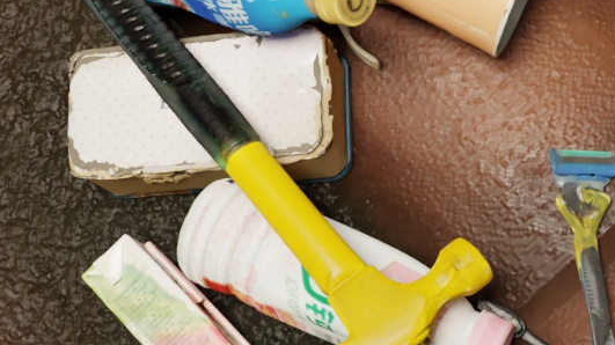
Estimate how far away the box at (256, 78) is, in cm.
65.7
